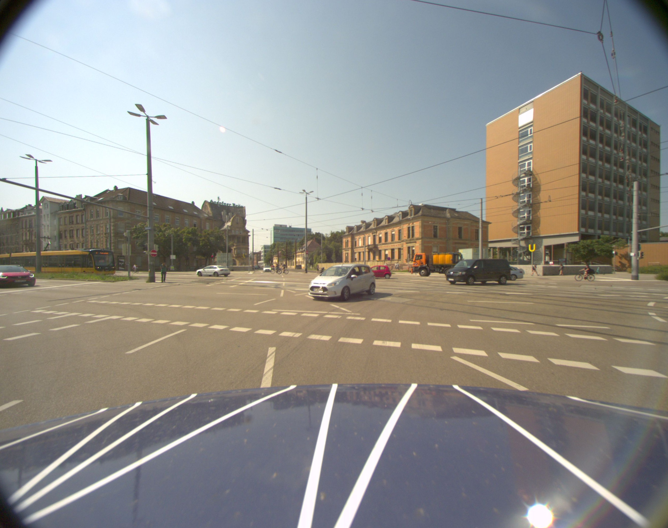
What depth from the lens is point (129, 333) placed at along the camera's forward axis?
5.90 metres

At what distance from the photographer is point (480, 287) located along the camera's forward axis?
638 inches

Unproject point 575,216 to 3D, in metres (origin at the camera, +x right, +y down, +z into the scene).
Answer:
(46.93, -9.78, 45.87)

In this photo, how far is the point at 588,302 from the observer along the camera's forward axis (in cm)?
1012

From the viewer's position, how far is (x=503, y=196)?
190 ft

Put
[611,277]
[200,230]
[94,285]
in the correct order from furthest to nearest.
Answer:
1. [200,230]
2. [611,277]
3. [94,285]

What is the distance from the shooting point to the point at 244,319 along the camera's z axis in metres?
7.22

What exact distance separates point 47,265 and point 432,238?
196 ft

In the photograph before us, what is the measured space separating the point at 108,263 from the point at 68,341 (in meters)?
32.3

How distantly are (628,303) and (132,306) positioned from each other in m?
20.7

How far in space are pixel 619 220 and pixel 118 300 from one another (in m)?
86.9

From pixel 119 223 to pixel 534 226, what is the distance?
9145cm

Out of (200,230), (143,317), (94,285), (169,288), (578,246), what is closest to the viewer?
(143,317)

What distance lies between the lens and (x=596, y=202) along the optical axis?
48376 mm

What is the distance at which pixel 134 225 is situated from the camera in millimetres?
52883

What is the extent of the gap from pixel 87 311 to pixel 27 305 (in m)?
4.58

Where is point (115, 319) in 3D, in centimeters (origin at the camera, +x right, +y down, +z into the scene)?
(-704, 169, 750)

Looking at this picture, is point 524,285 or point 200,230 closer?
point 524,285

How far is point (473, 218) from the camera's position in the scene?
170 ft

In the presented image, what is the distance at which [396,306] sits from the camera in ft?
30.2

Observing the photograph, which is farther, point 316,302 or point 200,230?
point 200,230

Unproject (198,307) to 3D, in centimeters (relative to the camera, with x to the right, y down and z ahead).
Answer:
(-536, 160, 917)
